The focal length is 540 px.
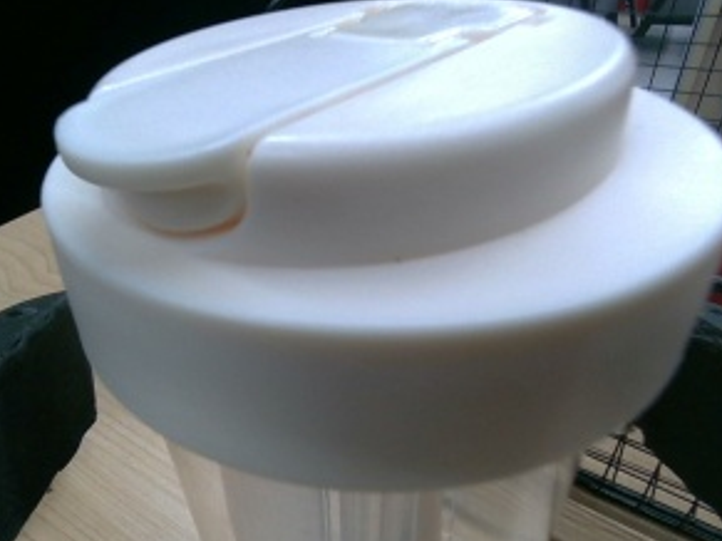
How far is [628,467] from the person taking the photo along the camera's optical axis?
0.22 meters

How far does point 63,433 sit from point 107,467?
0.544ft

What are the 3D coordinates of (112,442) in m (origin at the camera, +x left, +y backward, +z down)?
(0.108, -0.224, 0.075)

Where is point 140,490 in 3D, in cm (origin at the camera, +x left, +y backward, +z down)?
(8.8, -20.7, 8.8)

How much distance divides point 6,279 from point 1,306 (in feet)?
0.10

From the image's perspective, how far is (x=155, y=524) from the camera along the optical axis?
0.640 ft

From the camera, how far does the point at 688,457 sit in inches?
3.04

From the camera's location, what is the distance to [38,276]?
325 millimetres

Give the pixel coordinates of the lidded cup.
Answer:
(380, 224)

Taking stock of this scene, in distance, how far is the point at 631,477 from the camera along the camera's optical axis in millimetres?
216

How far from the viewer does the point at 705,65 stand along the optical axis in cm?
135.4

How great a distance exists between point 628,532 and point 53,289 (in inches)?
12.49

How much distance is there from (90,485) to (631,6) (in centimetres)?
389.1

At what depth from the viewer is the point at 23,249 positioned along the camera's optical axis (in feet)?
1.16

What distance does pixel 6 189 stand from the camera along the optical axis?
3.062ft
